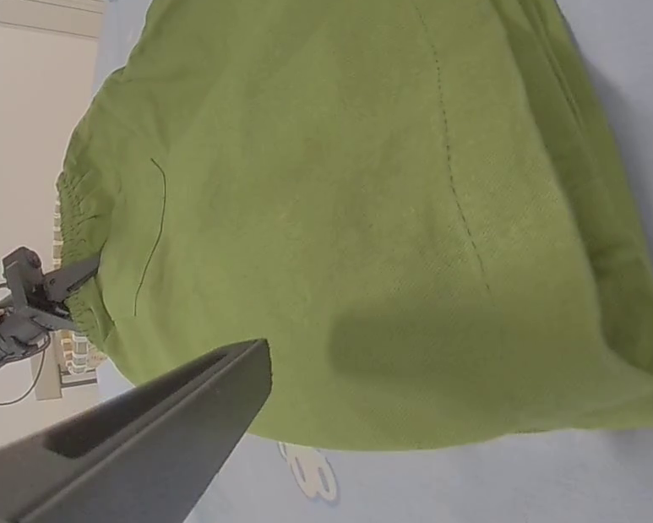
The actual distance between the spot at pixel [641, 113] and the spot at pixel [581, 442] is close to 7.4cm.
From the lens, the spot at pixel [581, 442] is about 8.9cm away.
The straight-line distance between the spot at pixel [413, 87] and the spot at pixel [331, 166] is 4.0cm.
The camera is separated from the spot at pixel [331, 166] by 13.3cm.
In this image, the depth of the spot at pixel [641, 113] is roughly 6.6cm.
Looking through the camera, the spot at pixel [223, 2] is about 20.3cm away.
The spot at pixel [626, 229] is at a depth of 6.9cm.
